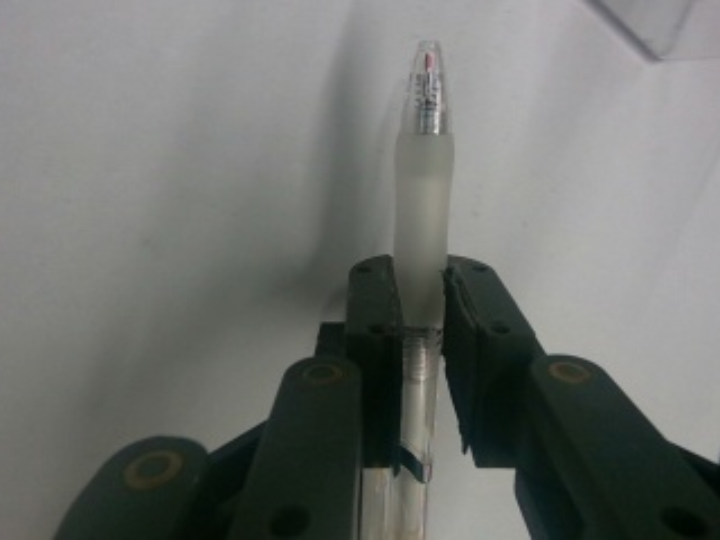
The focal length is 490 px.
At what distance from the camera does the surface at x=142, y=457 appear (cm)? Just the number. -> 5.8
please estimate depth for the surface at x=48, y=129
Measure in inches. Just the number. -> 3.3
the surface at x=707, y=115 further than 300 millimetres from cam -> No
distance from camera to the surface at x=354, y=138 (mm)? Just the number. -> 105
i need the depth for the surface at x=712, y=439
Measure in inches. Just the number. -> 8.4
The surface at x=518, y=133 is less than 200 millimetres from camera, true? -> Yes
